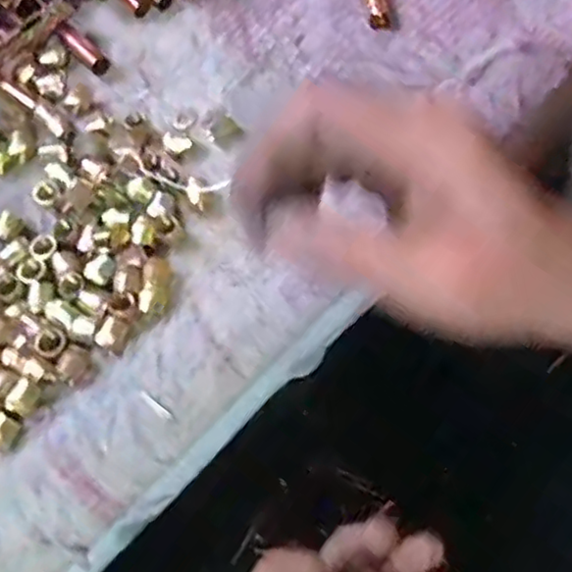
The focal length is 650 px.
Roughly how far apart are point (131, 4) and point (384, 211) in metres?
0.247

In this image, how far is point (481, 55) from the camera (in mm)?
320

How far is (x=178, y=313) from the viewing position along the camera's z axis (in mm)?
282

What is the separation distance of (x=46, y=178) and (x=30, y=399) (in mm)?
108

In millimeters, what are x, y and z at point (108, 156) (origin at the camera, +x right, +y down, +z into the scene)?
(-86, -63, 316)

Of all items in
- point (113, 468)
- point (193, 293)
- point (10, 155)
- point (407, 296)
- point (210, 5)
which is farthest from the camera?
point (210, 5)

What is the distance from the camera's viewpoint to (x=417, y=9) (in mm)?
337

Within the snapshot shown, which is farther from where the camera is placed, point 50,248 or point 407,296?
point 50,248

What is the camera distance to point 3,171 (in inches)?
12.59

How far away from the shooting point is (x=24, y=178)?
0.318 metres

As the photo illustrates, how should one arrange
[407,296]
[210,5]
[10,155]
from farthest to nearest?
[210,5]
[10,155]
[407,296]

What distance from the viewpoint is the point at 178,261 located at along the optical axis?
11.54 inches

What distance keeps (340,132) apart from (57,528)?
182 millimetres

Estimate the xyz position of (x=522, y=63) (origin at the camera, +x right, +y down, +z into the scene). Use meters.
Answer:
(0.117, -0.110, 0.318)

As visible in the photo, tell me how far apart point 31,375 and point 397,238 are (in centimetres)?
16.9

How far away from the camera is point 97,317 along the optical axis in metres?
0.281

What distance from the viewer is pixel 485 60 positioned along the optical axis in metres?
0.319

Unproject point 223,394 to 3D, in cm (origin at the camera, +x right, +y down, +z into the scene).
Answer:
(-2.5, 4.3, 26.6)

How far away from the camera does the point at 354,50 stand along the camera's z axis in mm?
328

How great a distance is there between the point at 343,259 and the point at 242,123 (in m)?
0.163

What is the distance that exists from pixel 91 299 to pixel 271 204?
127 millimetres

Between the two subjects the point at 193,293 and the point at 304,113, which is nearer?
the point at 304,113

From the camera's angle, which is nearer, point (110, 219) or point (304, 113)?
point (304, 113)
